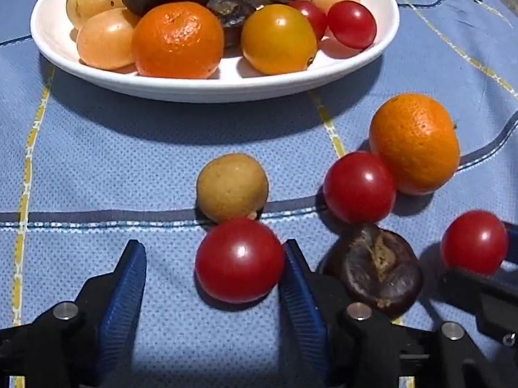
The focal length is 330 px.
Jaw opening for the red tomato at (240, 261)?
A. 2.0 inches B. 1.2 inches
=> B. 1.2 inches
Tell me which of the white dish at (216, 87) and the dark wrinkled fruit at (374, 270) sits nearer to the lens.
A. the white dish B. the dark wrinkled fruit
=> B. the dark wrinkled fruit
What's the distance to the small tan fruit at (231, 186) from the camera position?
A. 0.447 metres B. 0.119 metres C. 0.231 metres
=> B. 0.119 metres
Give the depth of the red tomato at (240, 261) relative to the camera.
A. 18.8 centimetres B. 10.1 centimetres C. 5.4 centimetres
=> B. 10.1 centimetres
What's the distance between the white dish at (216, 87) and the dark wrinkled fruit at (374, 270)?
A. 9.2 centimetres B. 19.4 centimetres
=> A. 9.2 centimetres
